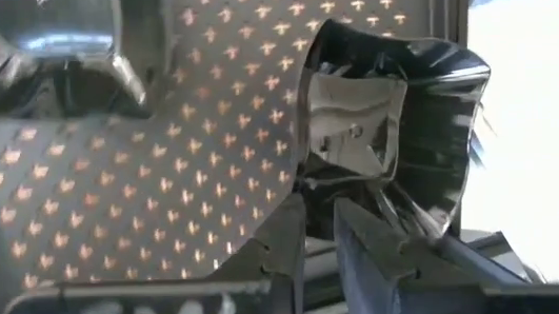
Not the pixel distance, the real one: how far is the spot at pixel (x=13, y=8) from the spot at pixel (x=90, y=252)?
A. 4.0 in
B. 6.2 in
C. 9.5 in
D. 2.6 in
A.
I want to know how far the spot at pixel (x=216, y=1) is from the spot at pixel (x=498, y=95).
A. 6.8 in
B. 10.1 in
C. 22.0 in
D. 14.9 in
A.
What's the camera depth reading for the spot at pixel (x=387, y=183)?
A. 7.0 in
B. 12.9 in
A.
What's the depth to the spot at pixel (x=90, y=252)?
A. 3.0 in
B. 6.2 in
B.
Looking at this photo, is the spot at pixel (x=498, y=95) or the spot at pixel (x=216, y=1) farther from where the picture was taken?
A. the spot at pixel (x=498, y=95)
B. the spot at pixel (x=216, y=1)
A.
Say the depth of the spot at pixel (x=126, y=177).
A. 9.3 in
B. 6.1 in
B.
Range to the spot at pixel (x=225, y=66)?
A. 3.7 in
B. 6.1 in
B.
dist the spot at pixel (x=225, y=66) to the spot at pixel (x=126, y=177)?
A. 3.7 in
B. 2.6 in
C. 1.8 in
B.
